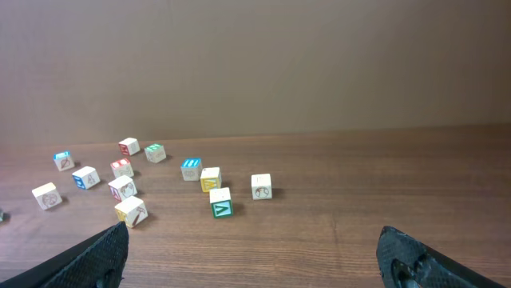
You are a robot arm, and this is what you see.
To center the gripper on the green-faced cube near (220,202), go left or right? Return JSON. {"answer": "left"}
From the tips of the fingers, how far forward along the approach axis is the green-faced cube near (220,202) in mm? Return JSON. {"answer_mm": 229}
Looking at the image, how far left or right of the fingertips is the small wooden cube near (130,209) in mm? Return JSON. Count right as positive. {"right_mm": -177}
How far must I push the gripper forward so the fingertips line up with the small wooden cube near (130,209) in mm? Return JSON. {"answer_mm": 223}
